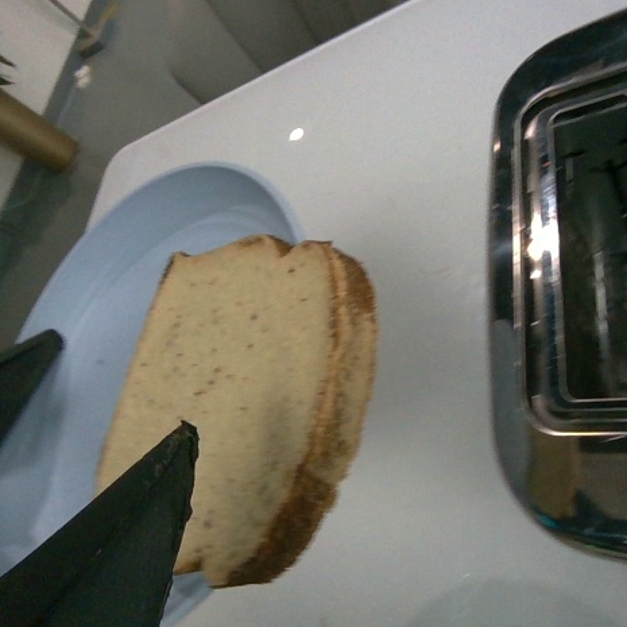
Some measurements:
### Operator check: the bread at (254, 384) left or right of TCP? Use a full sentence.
To reach the bread at (254, 384), the hand has to go left.

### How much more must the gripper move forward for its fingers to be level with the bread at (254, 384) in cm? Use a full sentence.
Moving straight along its axis, the tool tip reaches the level of the bread at (254, 384) after 5.2 centimetres.

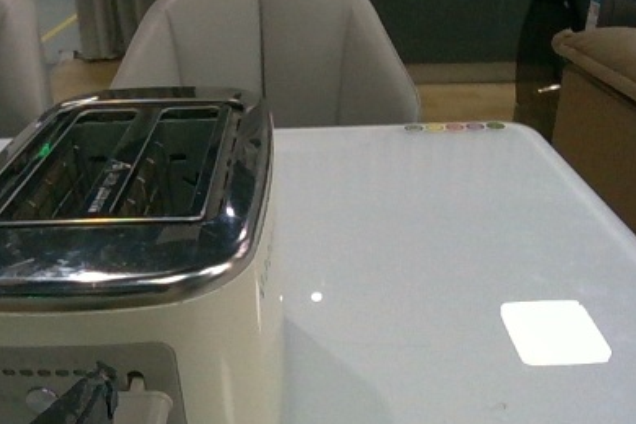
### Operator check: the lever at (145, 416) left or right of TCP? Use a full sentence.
To reach the lever at (145, 416), the hand has to go left.

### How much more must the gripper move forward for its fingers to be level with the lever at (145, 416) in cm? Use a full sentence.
Moving straight along its axis, the tool tip reaches the level of the lever at (145, 416) after 10.9 centimetres.

